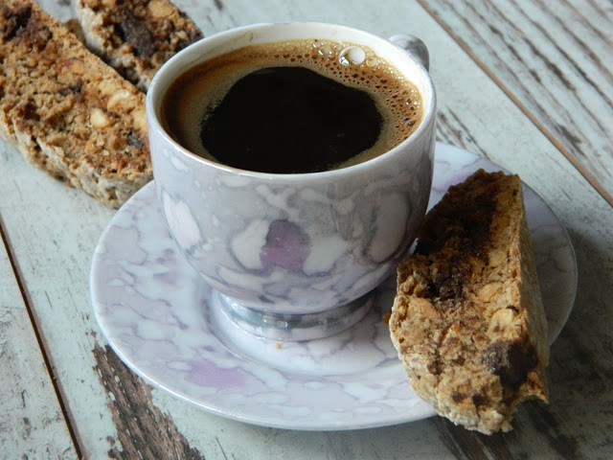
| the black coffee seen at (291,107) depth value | 30.9 cm |
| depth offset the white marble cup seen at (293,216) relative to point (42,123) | -9.4 cm |
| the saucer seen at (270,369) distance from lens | 29.7 cm |
